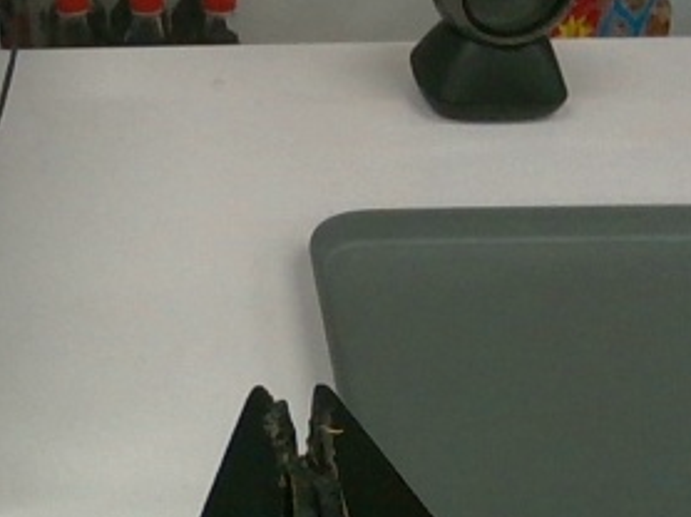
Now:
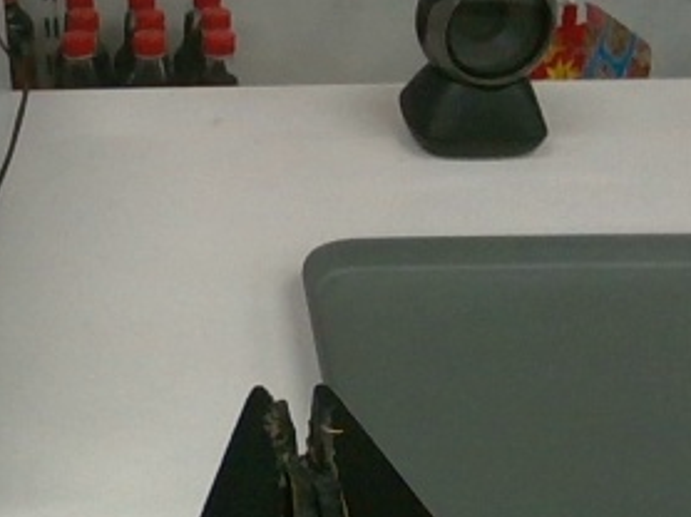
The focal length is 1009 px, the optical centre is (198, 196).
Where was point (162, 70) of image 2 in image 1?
[160, 28]
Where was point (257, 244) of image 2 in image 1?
[260, 215]
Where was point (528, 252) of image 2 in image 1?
[549, 224]
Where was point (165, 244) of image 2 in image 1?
[163, 216]
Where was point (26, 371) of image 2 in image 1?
[14, 355]
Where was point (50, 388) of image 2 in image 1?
[40, 374]
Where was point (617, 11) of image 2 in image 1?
out of view
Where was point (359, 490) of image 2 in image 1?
on the gripper
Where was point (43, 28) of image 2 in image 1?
out of view
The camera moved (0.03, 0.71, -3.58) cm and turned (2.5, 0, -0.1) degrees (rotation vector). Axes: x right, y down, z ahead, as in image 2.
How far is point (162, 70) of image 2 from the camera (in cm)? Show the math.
Same point in image 1: (160, 28)
Lens distortion: small
Without the rotation = (160, 28) rotated by (-2.5, 0, 0.1) degrees = (160, 73)
Disparity in y = 73 - 70 = 3 px, too small to triangulate
Depth by eye ≈ 97.6 cm
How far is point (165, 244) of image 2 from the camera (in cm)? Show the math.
Same point in image 1: (163, 216)
Lens distortion: small
Without the rotation = (163, 216) rotated by (-2.5, 0, 0.1) degrees = (163, 260)
Disparity in y = 260 - 244 = 16 px
Pixels from centre = 260 - 196 = 64 px
Depth = (focal length * move down - pixels from centre * move ahead) / disparity = (1009 * 0.71 - 64 * (-3.58)) / 16 = (716.39 - (-229.12)) / 16 = 945.51 / 16 = 59.1 cm
